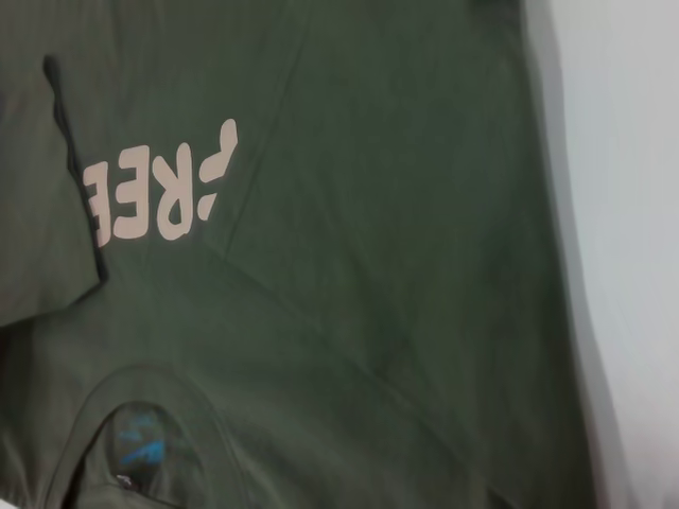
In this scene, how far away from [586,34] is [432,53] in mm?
57

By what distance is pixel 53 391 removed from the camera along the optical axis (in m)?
0.416

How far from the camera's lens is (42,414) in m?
0.421

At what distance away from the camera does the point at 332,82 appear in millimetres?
281

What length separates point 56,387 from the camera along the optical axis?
1.357ft

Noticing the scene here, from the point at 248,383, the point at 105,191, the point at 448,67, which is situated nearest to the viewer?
the point at 448,67

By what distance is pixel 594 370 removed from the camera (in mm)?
219

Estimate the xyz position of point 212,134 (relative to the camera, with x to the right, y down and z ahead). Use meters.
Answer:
(-0.070, -0.064, 0.338)

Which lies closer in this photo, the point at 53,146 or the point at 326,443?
the point at 326,443

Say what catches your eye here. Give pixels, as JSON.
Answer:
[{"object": "shirt", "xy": [403, 212]}, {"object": "label", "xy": [143, 446]}]

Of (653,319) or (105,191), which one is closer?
(653,319)

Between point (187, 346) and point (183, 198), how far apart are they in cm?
8.0

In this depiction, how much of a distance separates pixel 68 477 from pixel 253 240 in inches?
8.52

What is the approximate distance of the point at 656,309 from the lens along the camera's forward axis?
0.680 feet

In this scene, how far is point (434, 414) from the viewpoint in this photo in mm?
251

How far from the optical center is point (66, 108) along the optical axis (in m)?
0.434

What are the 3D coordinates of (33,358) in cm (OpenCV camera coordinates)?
(-20.8, 6.8, 43.2)

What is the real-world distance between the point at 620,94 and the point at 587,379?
9.6 cm
